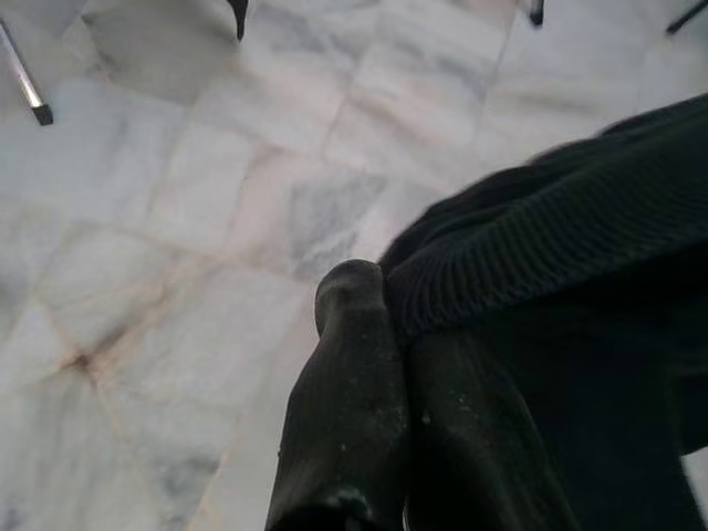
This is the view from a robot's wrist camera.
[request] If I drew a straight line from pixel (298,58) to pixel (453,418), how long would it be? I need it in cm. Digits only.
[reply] 94.8
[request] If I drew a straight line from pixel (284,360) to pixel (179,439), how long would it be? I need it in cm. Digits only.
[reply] 18.2
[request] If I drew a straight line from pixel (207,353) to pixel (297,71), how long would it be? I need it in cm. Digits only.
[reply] 56.8
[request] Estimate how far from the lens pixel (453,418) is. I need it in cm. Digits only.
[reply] 5.6
